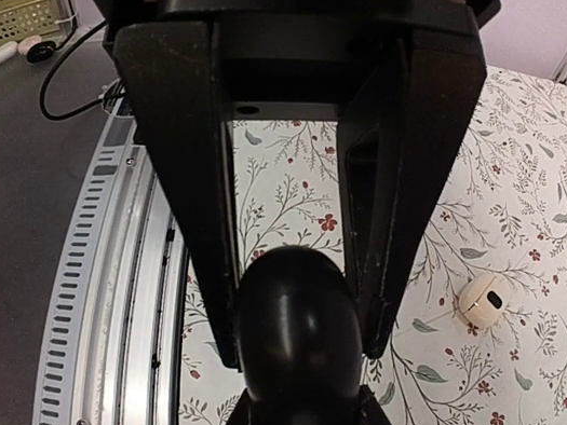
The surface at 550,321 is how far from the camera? It's about 30.9 cm away.
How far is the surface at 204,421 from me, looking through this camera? Around 25.4 cm.
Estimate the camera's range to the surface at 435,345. Looks like 29.7 cm.
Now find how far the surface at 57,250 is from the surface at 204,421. Close to 21.8 cm.
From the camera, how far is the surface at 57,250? About 32.3 cm.
